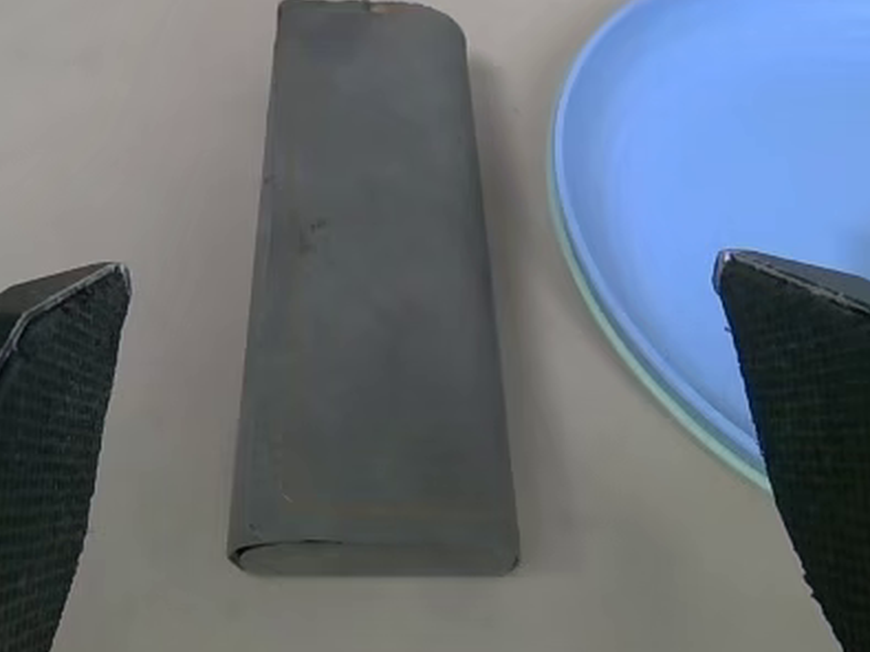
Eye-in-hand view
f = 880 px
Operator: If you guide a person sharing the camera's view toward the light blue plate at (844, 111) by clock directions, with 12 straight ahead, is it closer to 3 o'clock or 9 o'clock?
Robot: 3 o'clock
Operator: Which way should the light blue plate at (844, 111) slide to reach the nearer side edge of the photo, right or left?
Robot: right
